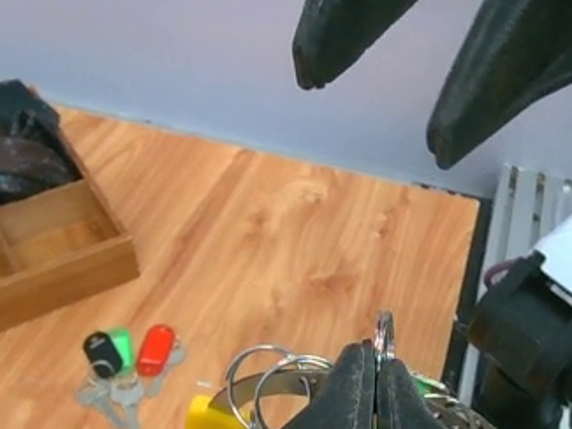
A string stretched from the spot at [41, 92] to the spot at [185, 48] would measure 22 centimeters.
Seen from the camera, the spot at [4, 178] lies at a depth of 60 centimeters.
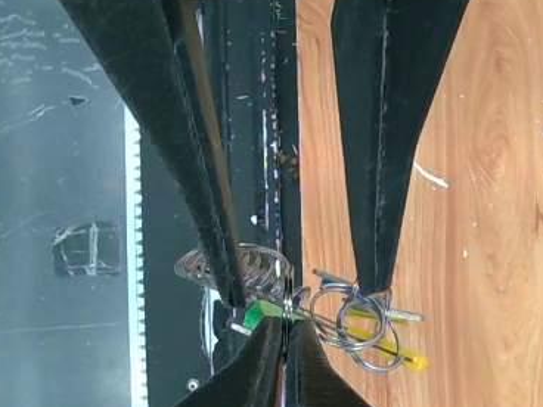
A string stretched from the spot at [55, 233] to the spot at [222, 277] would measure 41 centimeters.
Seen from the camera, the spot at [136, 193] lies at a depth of 50 centimeters.
